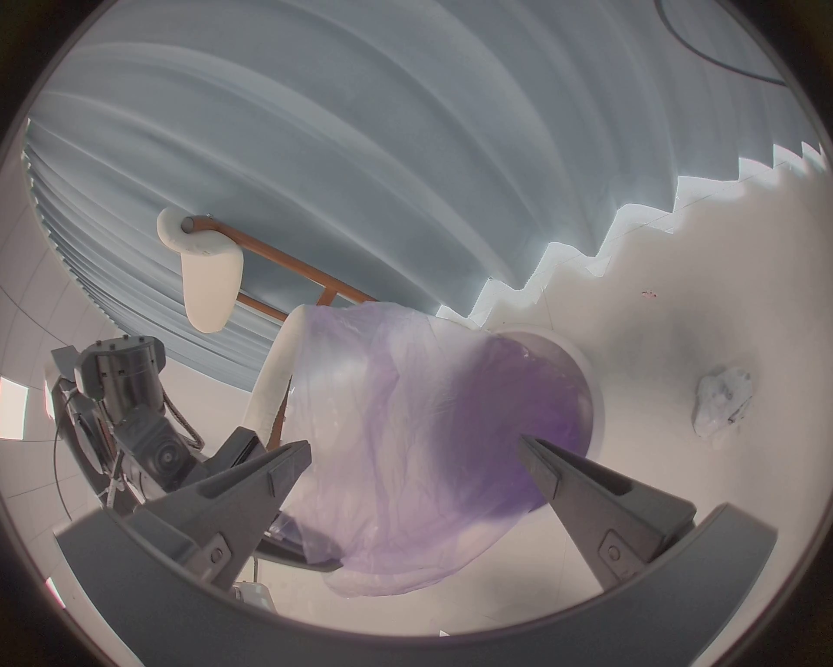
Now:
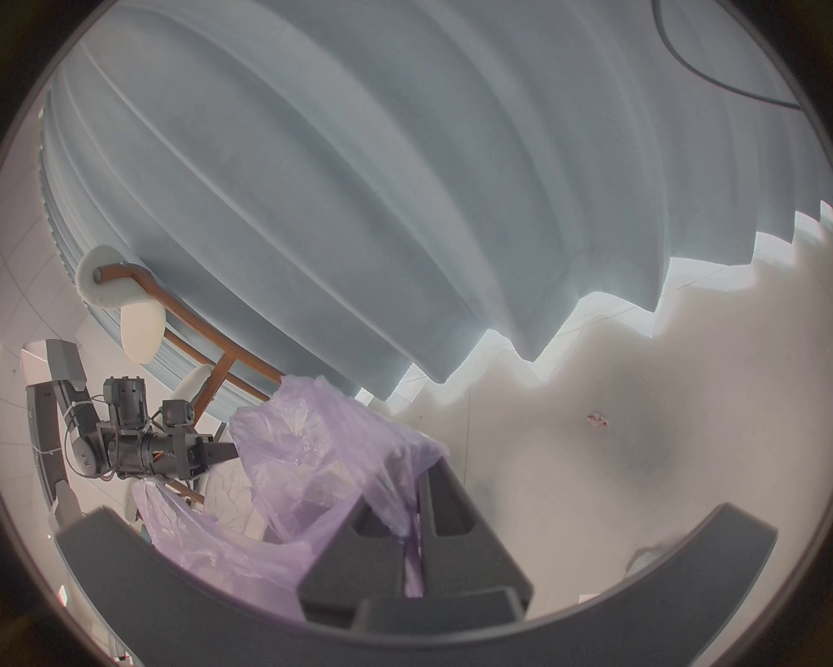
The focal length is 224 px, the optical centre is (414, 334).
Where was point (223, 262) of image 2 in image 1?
[322, 202]
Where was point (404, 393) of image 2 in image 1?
[482, 308]
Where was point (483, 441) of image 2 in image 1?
[568, 322]
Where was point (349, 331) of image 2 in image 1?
[438, 254]
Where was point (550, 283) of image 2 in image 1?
[600, 199]
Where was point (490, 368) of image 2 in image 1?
[559, 270]
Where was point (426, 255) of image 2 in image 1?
[508, 181]
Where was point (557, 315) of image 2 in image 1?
[606, 224]
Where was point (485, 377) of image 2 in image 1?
[556, 278]
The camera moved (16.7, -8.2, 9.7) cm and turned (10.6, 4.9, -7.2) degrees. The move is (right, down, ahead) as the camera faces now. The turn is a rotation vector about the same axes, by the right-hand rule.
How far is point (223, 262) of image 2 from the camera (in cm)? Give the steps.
Match in image 1: (322, 202)
Lens distortion: too large to triangulate
Depth by eye ≈ 32.9 cm
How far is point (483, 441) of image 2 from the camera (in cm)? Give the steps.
Match in image 1: (568, 322)
Lens distortion: too large to triangulate
Depth by eye ≈ 33.1 cm
